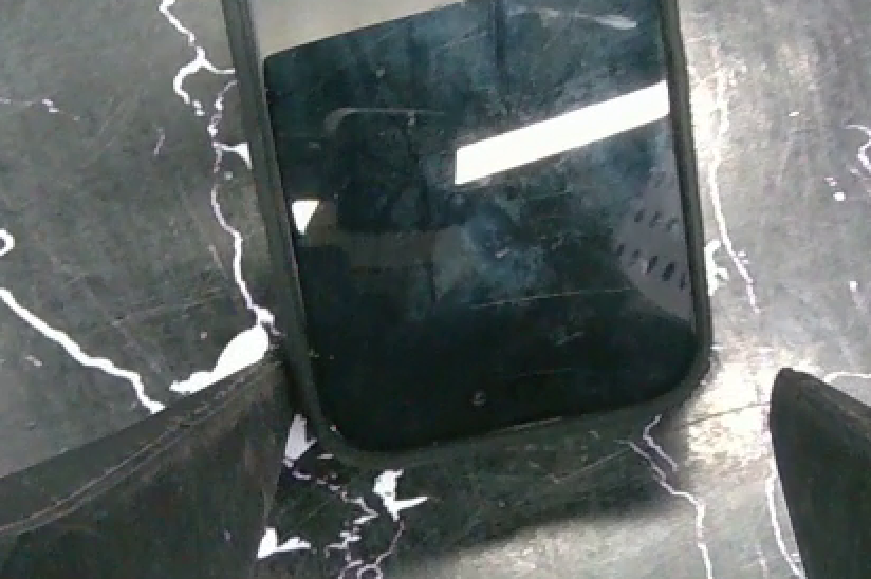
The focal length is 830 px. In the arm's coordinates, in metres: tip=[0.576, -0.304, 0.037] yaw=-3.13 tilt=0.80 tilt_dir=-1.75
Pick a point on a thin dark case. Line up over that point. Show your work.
Thin dark case: at (470, 197)
Going straight down, the gripper lands at: (519, 379)
Error right in the image ≈ -0.010 m
Error up in the image ≈ 0.035 m
Image right, in the arm's axes = (cos(yaw), sin(yaw)) = (cos(-3.13), sin(-3.13)) = (-1.000, -0.012)
Image up, in the arm's axes = (-sin(yaw), cos(yaw)) = (0.012, -1.000)
Move = error right * image right + error up * image up = -0.010 * (-1.000, -0.012) + 0.035 * (0.012, -1.000) = (0.010, -0.035) m
Target = tip + move = (0.576, -0.304) + (0.010, -0.035) = (0.586, -0.339) m
Distance to move = sqrt(0.010^2 + (-0.035)^2) = 0.036 m
Lined up before the move (within 0.02 m)? 0.036 >= 0.02, so no
